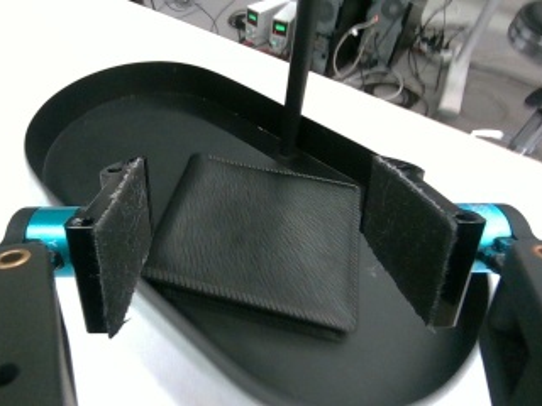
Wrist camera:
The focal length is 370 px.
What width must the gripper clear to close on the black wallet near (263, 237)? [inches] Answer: Around 4.3 in across.
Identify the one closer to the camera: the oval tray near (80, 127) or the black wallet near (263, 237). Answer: The black wallet, I think.
